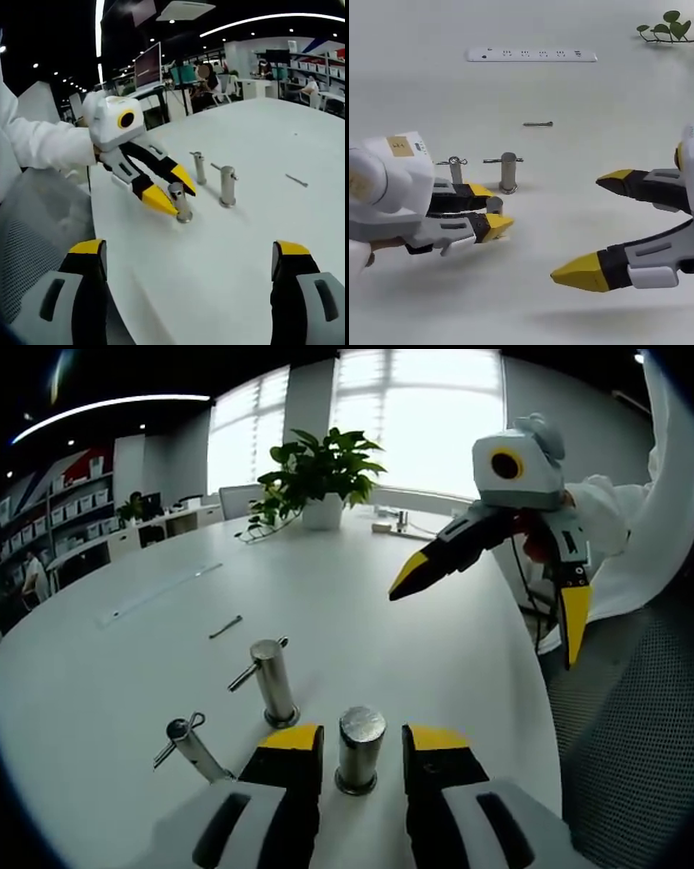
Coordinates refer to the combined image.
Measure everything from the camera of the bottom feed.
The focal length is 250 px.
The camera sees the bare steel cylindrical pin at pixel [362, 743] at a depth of 9.0 centimetres.
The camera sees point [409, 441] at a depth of 193.5 centimetres.
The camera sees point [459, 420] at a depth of 163.5 centimetres.
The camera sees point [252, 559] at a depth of 50.3 centimetres.
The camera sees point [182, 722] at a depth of 8.9 centimetres.
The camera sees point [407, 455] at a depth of 201.2 centimetres.
